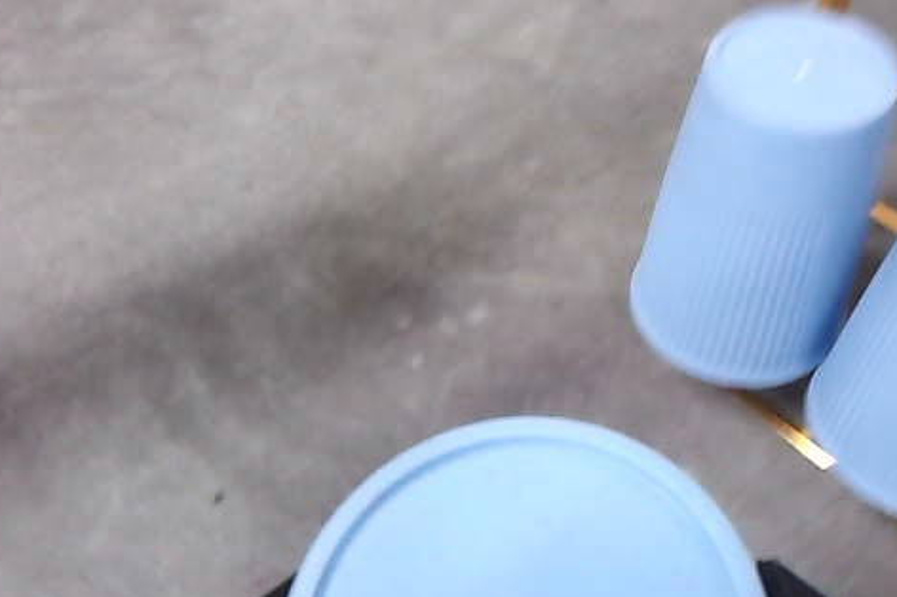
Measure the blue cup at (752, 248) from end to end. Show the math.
True span ≈ 12.6 cm
Edge pixels: (711, 380), (827, 12)
Span in pixels = √((827 - 711)² + (380 - 12)²) = 386 px
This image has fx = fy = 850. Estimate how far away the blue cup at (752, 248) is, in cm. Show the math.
Distance = focal length × true span / span in pixels = 850 × 12.6 / 386 = 27.7 cm
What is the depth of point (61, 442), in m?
0.366
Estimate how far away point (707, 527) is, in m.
0.100
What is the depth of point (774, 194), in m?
0.251
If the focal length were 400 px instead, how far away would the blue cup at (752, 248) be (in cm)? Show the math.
Distance = focal length × true span / span in pixels = 400 × 12.6 / 386 = 13.1 cm
